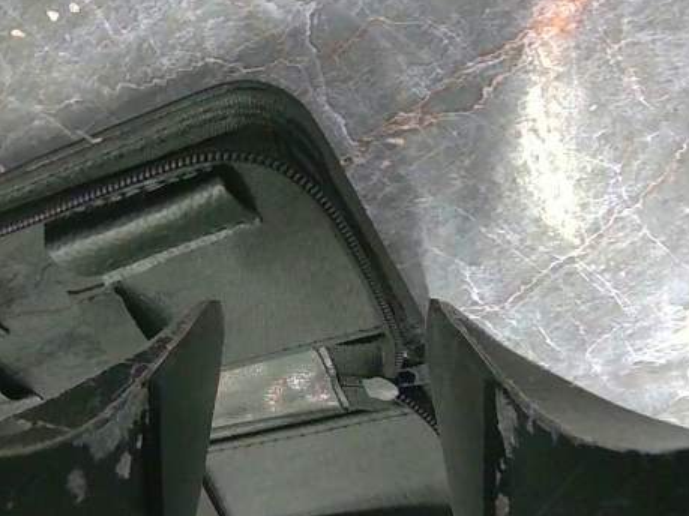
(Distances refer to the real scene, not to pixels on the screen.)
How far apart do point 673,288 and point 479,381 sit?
103 millimetres

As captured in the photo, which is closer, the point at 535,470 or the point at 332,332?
the point at 535,470

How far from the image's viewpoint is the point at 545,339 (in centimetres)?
18.6

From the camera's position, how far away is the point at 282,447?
21.3 cm

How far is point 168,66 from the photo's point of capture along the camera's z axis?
0.531 feet

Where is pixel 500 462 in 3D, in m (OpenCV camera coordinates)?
(0.023, 0.030, 0.088)

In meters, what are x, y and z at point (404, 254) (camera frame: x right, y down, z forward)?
(0.018, -0.001, 0.179)

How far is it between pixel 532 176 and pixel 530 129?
1.3 cm

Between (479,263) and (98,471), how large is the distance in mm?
130

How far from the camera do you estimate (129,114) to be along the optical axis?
17.1 centimetres

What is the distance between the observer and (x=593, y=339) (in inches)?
7.21

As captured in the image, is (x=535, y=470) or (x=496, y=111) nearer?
(x=535, y=470)

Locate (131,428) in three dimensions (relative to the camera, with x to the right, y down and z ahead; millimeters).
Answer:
(-29, 23, 81)

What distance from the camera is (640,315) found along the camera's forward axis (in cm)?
17.7

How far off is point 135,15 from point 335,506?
0.596 ft

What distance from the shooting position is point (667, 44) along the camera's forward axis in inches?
5.57

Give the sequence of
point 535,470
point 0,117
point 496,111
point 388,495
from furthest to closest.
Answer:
point 388,495 → point 0,117 → point 496,111 → point 535,470

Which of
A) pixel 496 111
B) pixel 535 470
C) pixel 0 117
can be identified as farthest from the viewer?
pixel 0 117

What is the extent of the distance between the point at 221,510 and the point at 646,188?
19.3 cm

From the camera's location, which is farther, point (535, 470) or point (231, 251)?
point (231, 251)

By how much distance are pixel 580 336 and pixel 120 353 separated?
150 millimetres

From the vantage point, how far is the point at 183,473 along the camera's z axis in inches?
4.33

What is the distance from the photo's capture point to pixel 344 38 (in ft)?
0.497
